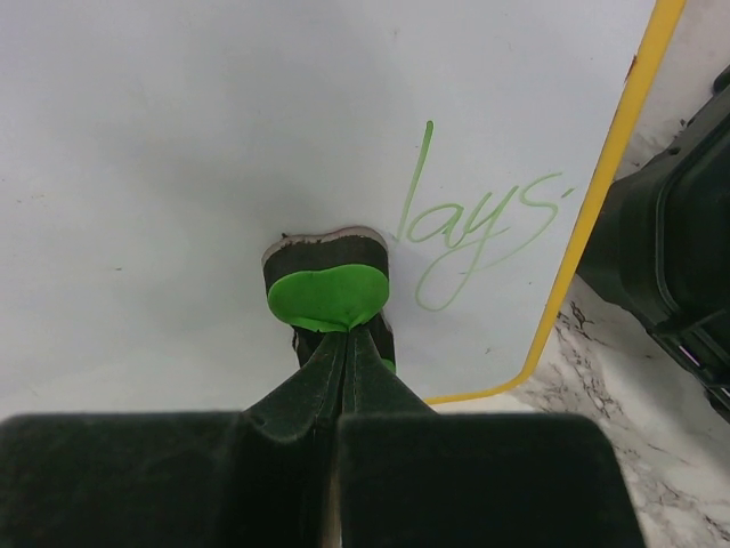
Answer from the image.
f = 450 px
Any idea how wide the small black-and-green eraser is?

3.6 centimeters

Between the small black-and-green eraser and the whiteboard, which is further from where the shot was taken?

The small black-and-green eraser

